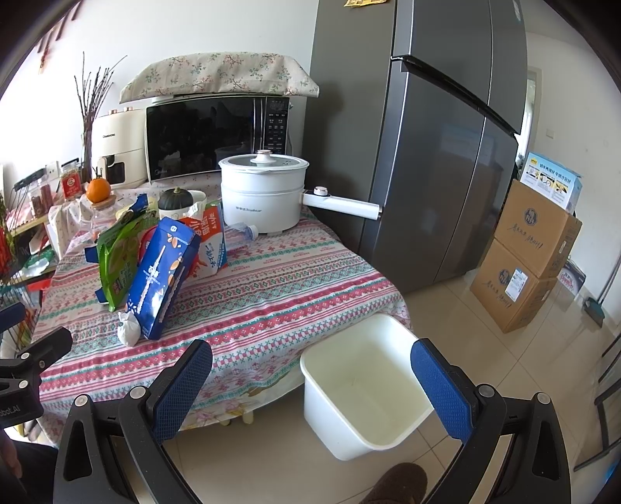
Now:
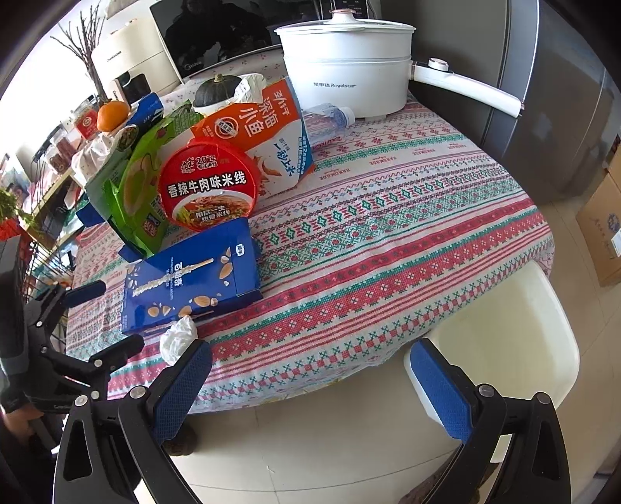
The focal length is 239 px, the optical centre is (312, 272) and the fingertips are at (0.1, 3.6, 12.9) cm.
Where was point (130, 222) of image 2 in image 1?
[109, 277]
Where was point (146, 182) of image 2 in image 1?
[121, 256]
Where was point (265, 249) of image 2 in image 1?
[194, 306]
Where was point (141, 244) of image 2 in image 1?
[109, 296]
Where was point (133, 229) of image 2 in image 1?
[107, 283]
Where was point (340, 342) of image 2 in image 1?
[234, 351]
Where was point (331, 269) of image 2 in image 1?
[231, 316]
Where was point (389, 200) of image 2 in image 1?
[271, 283]
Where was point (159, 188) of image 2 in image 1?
[128, 262]
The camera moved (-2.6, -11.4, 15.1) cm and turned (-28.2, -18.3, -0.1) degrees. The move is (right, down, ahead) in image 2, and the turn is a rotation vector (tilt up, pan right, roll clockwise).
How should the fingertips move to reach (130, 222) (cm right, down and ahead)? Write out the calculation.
Match in image 1: (109, 277)
Lens distortion: too large to triangulate
Depth by eye ~ 20.8 cm
Right of the camera ~ -20.5 cm
Down from the camera ~ -5.7 cm
From the fingertips = (right, down, depth) - fingertips = (-20.5, -5.7, 20.8) - (0.1, 3.6, 12.9) = (-20.6, -9.3, 7.9) cm
If I closed now, would that point be between the fingertips? no
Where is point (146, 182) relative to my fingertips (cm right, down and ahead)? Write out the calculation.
Match in image 1: (121, 256)
Lens distortion: too large to triangulate
Depth by eye ~ 21.2 cm
Right of the camera ~ -19.2 cm
Down from the camera ~ -10.4 cm
From the fingertips = (right, down, depth) - fingertips = (-19.2, -10.4, 21.2) - (0.1, 3.6, 12.9) = (-19.3, -14.0, 8.3) cm
If I closed now, would that point be between the fingertips? no
